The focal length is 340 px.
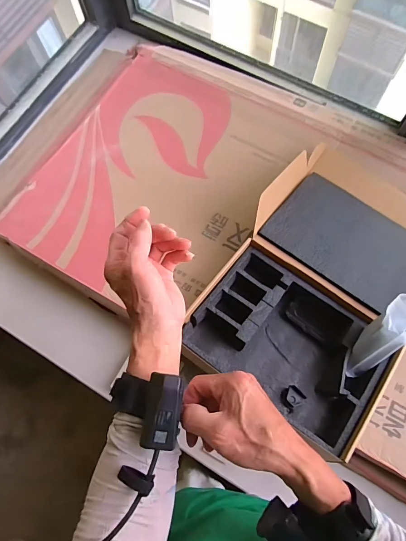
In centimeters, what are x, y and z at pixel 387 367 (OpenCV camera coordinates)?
(34.5, 18.4, 61.5)

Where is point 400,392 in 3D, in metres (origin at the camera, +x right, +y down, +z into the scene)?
(0.406, 0.252, 0.667)

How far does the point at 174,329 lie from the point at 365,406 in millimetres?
413

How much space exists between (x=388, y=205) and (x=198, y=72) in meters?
0.624

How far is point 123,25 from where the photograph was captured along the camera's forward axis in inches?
44.20

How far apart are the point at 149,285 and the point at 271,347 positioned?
1.359 feet

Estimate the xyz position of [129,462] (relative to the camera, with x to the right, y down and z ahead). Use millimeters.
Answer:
(-73, 190, 315)

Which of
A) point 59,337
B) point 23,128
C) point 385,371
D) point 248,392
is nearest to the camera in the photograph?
point 248,392

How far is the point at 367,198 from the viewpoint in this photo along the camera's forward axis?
2.814 ft

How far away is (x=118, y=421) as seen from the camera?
33.9 centimetres

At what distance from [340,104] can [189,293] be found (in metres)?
0.645

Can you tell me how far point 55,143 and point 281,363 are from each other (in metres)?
0.823

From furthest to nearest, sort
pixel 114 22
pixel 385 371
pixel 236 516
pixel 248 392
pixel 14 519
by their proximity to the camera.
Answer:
pixel 14 519 → pixel 114 22 → pixel 385 371 → pixel 236 516 → pixel 248 392

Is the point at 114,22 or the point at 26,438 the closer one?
the point at 114,22

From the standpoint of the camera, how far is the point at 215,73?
1.024m

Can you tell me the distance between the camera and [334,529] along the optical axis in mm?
284

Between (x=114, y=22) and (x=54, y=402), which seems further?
(x=54, y=402)

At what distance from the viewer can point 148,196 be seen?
0.873 meters

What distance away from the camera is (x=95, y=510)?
304 mm

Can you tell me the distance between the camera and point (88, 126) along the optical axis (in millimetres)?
970

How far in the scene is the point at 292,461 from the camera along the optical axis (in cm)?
28.6

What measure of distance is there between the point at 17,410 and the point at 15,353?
0.883ft

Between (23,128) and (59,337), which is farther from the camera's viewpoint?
(23,128)
